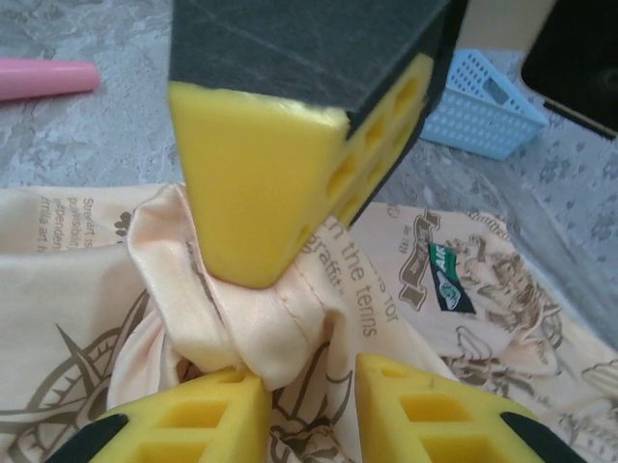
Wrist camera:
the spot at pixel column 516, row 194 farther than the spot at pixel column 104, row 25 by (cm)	16.1
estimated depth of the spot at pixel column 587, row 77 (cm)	9.3
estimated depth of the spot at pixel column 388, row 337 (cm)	9.8
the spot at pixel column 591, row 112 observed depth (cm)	9.9
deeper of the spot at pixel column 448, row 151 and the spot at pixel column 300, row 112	spot at pixel column 448, row 151
